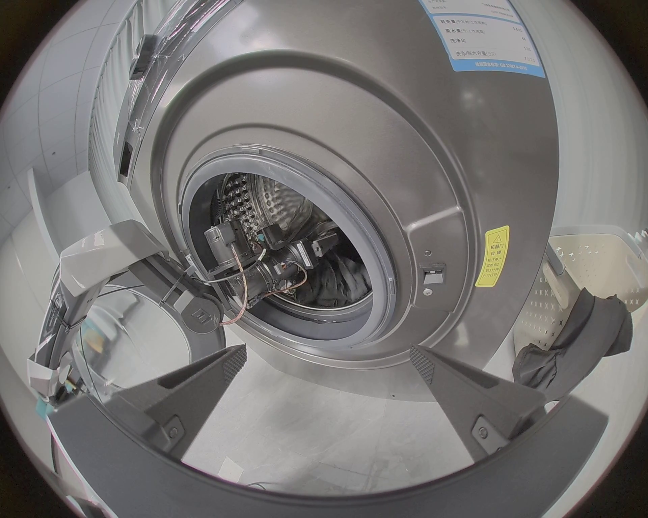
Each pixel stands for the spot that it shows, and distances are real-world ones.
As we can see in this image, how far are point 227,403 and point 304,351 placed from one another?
54.8 cm

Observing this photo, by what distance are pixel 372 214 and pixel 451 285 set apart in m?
0.094

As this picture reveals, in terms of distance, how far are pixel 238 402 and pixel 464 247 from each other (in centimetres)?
82.9

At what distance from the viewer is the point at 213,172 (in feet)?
0.468

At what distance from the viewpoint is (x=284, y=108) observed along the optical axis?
0.096 m

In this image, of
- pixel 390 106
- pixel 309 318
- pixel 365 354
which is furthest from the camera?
pixel 309 318

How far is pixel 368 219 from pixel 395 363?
0.240 metres

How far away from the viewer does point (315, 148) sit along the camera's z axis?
11.1cm

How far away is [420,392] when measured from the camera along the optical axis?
0.996 ft

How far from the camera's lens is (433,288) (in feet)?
0.467

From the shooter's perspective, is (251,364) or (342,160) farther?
(251,364)

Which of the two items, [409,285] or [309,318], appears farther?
[309,318]

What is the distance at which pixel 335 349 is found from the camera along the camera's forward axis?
0.928ft

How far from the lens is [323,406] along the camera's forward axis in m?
0.446

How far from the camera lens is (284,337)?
0.329m

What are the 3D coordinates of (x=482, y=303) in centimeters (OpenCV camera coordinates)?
(14.5, 4.1, 12.4)

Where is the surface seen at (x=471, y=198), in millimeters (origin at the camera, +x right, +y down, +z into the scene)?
(92, -38, 87)
